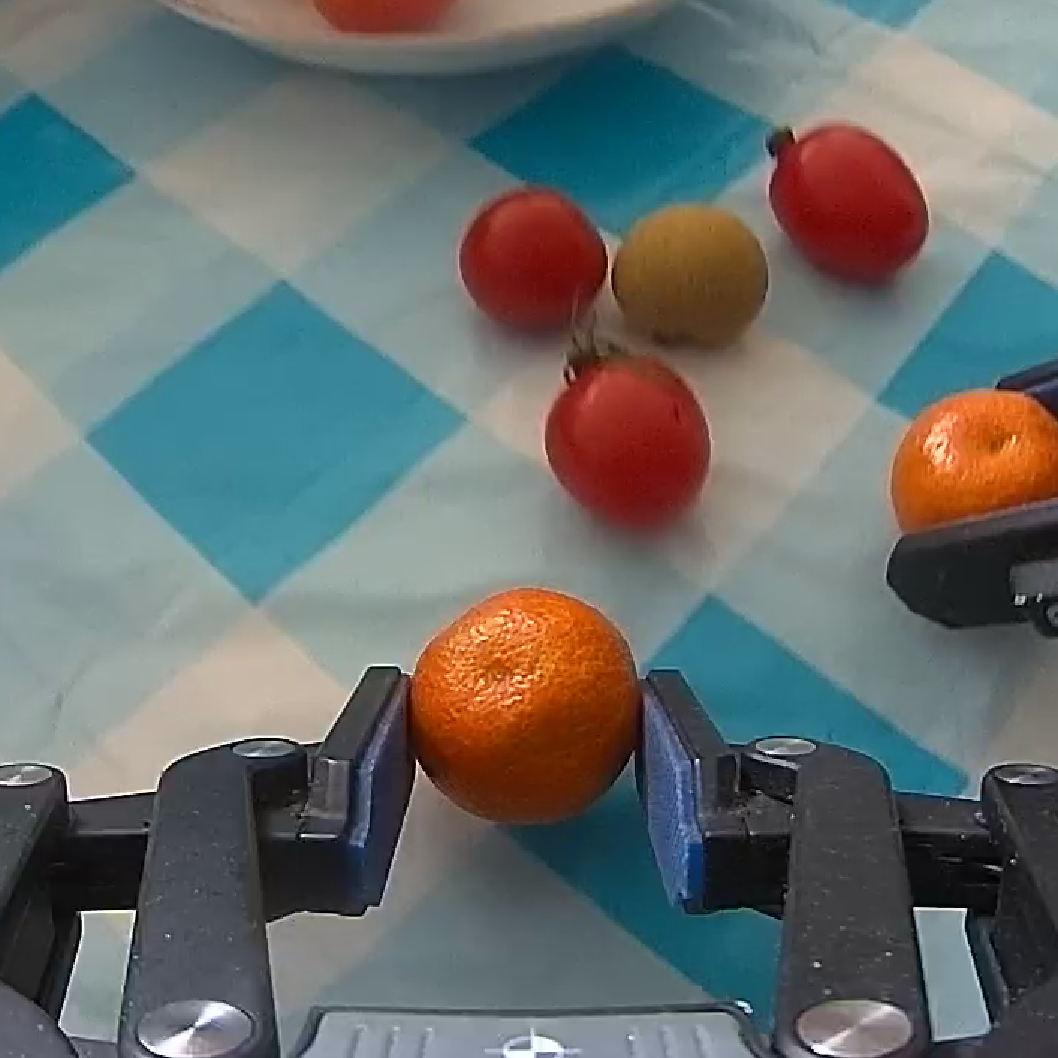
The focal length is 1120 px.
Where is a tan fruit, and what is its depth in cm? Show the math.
Position in the image: (687, 277)
Edges: (613, 267), (767, 282)
Apparent size = √((767 - 613)² + (282 - 267)²) = 155 px
Physical size ≈ 2.9 cm
Distance = focal length × physical size / apparent size = 1120 × 2.9 / 155 = 21.0 cm
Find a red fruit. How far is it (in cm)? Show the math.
Position in the image: (530, 256)
Edges: (481, 210), (581, 310)
Apparent size = √((581 - 481)² + (310 - 210)²) = 141 px
Physical size ≈ 2.6 cm
Distance = focal length × physical size / apparent size = 1120 × 2.6 / 141 = 20.7 cm
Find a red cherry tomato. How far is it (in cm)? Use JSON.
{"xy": [846, 196], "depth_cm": 20.8}
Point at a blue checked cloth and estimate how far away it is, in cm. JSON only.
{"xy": [65, 398], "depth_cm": 20.8}
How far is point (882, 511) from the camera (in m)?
0.192
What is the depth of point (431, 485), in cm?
19.6
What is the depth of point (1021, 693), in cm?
17.1
